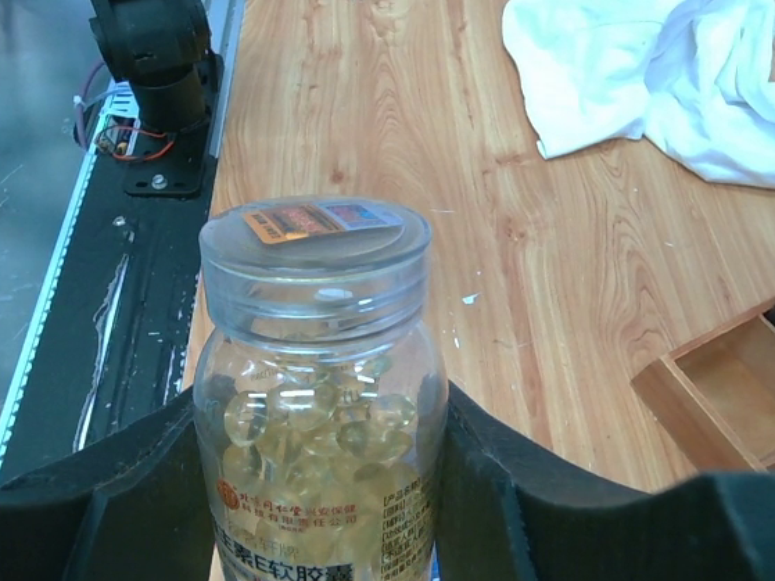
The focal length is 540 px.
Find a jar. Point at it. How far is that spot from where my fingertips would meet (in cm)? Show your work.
Where the fingertips would meet: at (328, 383), depth ≈ 14.9 cm
Jar: at (320, 388), depth ≈ 8.4 cm
Ahead = object depth - fingertip depth = 8.4 - 14.9 = -6.5 cm
Right of the fingertips ≈ 0.2 cm
Down from the fingertips ≈ -0.8 cm
Total distance = √(ahead² + right² + down²) = √((-6.5)² + 0.2² + (-0.8)²) = 6.6 cm
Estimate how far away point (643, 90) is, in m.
0.525
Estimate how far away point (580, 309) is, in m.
0.439
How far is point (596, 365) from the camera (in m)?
0.415
